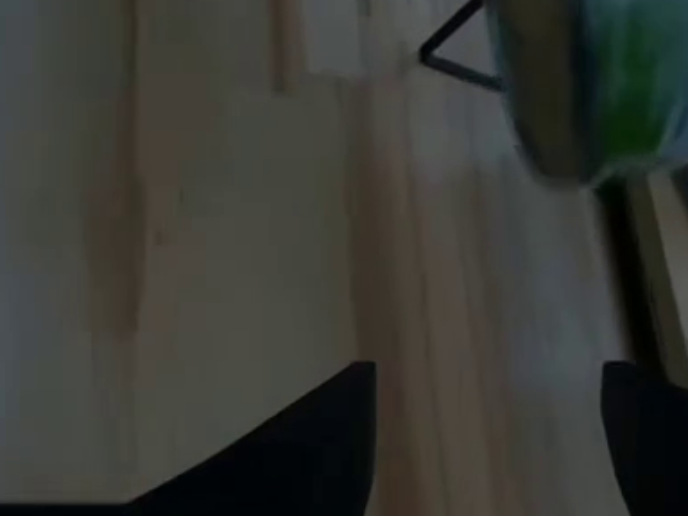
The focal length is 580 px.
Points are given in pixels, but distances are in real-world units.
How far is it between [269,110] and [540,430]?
260 millimetres

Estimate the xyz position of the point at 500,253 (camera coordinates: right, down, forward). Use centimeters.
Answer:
(11.0, -0.3, 39.9)

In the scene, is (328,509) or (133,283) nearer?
(328,509)

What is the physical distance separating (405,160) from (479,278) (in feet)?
0.30

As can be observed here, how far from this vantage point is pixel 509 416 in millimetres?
357

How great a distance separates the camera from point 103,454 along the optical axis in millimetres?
241

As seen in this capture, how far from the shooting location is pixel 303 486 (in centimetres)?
6.5

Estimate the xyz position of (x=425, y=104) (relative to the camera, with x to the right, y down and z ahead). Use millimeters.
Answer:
(57, -106, 405)

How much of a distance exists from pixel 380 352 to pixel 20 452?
168 mm

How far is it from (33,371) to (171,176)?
0.343 ft

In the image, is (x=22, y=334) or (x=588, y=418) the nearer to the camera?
(x=22, y=334)

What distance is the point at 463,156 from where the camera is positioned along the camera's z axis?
1.342ft

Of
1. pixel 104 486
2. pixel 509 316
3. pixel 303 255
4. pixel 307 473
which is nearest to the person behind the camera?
pixel 307 473

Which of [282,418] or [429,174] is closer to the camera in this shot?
[282,418]

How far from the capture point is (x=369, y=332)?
12.69 inches

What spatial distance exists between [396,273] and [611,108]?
24.3 centimetres

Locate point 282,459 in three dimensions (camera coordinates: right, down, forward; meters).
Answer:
(-0.007, 0.023, 0.067)

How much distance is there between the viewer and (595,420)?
39.9 centimetres

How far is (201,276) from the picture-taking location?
28.5cm

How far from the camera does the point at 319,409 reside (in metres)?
0.08

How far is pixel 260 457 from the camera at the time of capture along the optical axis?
0.222 feet

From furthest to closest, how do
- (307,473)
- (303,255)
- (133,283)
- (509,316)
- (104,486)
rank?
(509,316) → (303,255) → (133,283) → (104,486) → (307,473)

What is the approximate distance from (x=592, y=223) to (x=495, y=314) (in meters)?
0.16
